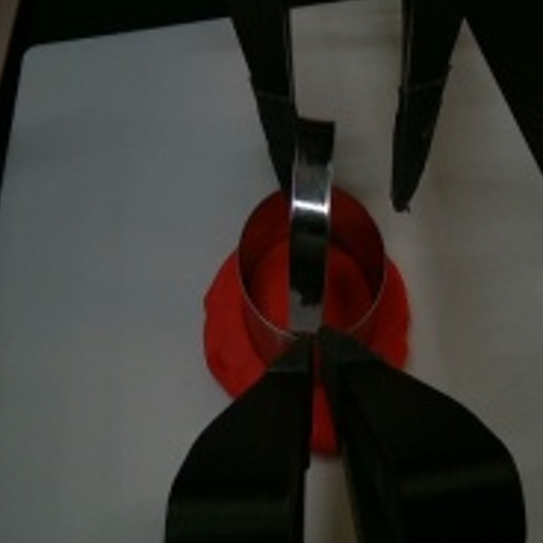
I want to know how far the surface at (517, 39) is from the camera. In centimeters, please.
28.0 cm.
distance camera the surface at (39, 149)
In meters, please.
0.252 m.
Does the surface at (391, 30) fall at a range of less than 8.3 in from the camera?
No.
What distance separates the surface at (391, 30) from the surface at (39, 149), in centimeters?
21.0 cm.
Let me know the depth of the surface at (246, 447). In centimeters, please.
8.3 cm.
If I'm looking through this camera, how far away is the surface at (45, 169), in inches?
9.7 in.
